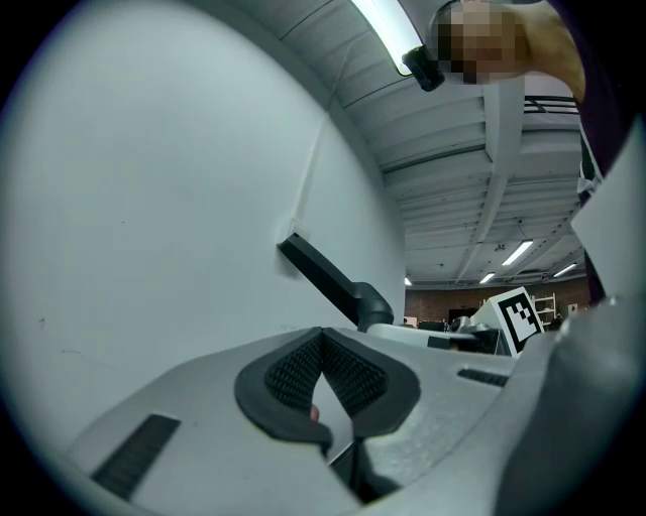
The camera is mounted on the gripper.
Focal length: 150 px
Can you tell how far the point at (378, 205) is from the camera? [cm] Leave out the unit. 118.1
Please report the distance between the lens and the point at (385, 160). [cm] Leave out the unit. 135.9
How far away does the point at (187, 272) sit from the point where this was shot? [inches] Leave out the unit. 9.5
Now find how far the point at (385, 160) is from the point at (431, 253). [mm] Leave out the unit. 2764
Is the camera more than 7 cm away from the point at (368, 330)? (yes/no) yes
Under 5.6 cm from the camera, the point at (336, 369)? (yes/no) no
